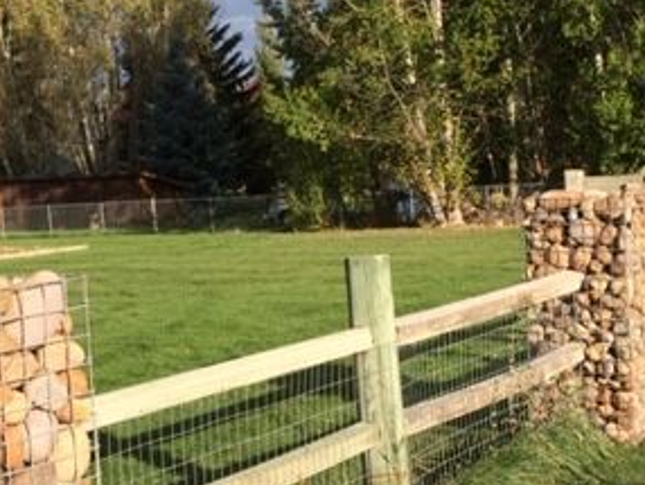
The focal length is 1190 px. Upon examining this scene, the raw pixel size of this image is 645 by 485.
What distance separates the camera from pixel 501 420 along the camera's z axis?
7200mm

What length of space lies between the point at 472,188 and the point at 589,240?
29546 millimetres

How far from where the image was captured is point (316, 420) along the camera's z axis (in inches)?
310

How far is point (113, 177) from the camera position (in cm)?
5055

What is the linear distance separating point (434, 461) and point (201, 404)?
2530mm

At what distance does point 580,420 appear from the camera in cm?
688

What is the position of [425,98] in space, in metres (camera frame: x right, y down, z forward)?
(3.04, -4.26, 35.41)

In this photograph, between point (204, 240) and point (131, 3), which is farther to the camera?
point (131, 3)

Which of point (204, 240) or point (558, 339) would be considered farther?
point (204, 240)

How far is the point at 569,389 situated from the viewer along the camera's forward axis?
23.5 ft

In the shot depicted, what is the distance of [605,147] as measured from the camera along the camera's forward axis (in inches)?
1278

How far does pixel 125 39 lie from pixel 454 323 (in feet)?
160

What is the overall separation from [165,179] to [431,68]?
18557 mm

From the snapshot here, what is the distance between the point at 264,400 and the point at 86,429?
17.7ft

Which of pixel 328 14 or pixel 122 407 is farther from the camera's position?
pixel 328 14

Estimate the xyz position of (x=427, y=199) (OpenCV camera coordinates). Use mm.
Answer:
(3241, -1313, 36801)

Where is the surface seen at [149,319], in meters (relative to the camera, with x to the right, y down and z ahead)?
(-2.04, 0.91, 14.00)

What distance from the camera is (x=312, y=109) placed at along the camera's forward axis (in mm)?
36238

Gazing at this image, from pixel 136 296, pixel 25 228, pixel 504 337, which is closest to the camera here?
pixel 504 337

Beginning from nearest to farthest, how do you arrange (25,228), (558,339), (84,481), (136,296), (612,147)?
(84,481)
(558,339)
(136,296)
(612,147)
(25,228)

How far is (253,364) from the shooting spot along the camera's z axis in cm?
451

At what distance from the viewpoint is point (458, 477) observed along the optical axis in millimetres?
6005

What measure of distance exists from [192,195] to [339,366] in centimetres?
4160
